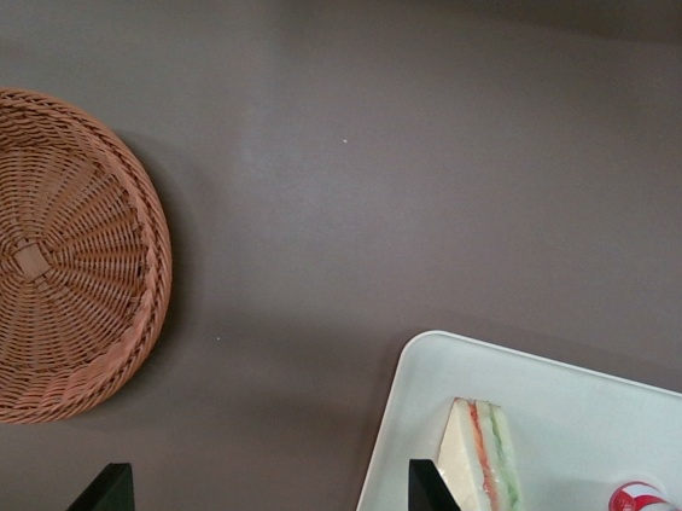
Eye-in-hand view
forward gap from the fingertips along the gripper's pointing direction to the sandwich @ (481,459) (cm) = 23
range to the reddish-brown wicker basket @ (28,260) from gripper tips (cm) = 39
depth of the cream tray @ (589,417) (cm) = 44
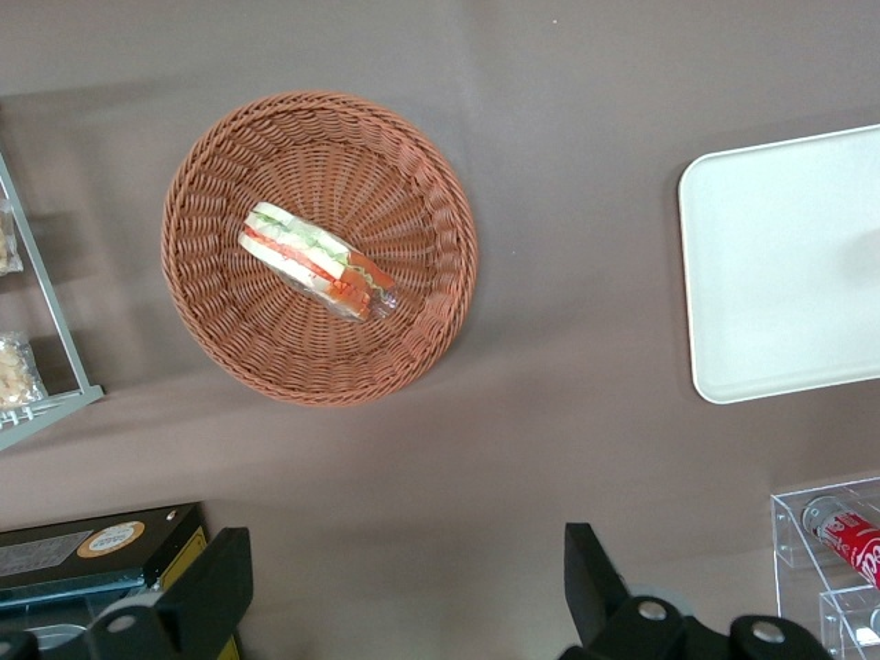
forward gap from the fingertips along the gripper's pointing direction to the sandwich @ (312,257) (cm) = 29
